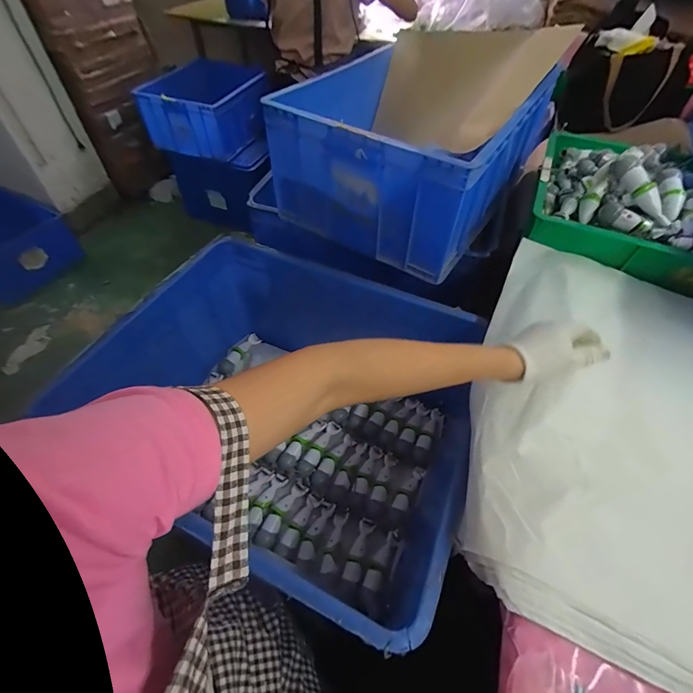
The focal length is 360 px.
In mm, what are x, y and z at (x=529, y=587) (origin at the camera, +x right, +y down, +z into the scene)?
(169, 223, 335)

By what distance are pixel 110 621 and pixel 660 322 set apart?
2.376 ft

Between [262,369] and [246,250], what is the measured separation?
1.670ft

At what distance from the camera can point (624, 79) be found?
86.3 cm

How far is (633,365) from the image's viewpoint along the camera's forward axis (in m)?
0.52

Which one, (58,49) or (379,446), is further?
(58,49)

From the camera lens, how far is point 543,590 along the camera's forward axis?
333 mm

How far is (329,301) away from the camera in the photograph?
0.75 meters

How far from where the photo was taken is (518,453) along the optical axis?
42.5cm

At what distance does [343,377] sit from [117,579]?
0.22 m

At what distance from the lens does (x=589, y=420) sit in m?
0.45

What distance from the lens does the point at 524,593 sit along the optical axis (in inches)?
13.17

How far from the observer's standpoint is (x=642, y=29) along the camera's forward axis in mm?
891

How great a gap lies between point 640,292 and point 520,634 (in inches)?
21.18

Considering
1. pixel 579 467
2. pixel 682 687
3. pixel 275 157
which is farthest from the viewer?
pixel 275 157

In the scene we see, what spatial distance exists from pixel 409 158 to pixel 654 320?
0.45 m

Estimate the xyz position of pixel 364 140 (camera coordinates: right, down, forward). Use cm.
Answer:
(2.8, -32.6, 57.3)

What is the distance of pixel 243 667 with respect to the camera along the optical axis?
404 millimetres

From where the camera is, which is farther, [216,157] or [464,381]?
[216,157]

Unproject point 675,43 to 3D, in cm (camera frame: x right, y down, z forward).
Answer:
(78.0, -71.9, 86.1)

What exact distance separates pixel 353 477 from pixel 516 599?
0.43m

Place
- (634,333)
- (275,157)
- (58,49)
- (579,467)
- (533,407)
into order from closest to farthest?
(579,467) → (533,407) → (634,333) → (275,157) → (58,49)
